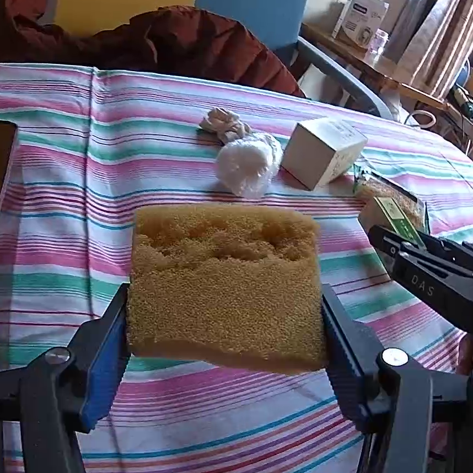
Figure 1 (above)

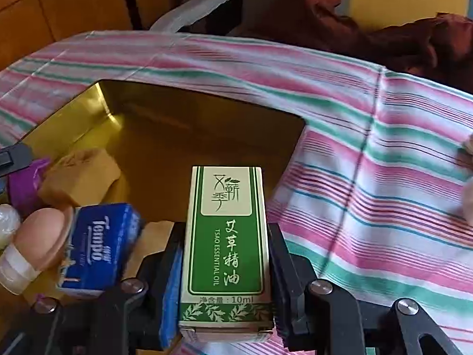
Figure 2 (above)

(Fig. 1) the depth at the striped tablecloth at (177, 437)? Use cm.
Its depth is about 13.1 cm.
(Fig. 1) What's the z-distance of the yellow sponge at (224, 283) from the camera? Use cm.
Its depth is about 10.5 cm.
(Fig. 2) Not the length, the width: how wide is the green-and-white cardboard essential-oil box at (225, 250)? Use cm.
I'd estimate 2.9 cm.
